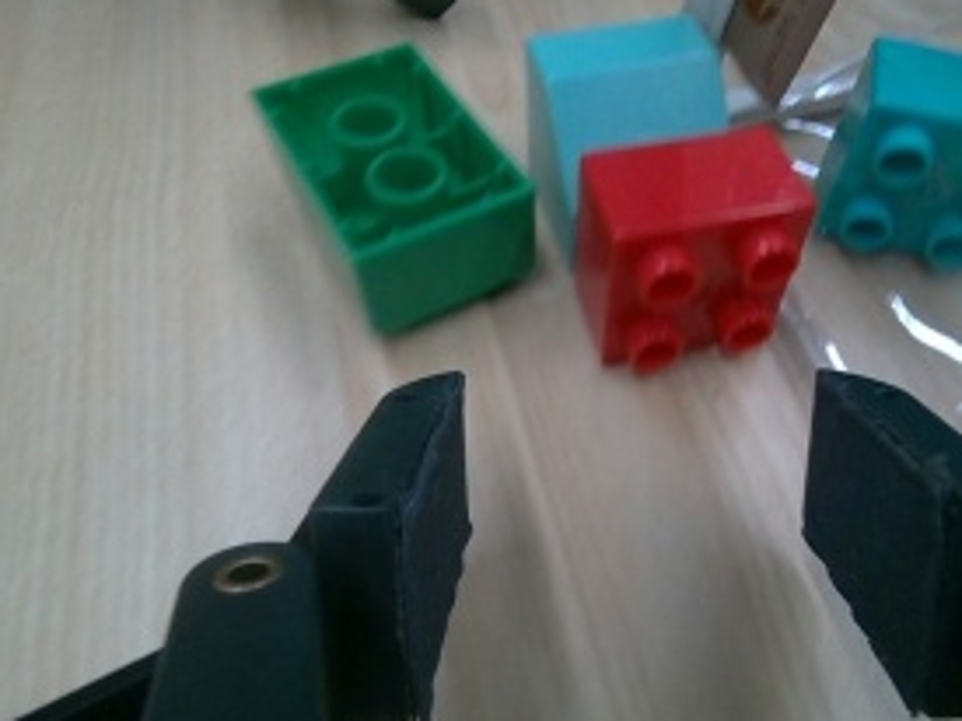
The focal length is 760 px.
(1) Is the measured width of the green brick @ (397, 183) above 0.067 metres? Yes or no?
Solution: no
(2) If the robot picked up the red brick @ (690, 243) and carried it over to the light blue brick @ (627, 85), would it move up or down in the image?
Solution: up
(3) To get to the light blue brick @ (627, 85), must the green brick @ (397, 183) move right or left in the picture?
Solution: right
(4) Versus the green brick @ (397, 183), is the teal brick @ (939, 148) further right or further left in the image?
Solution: right
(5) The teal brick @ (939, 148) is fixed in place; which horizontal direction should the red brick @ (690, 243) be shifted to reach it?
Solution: right
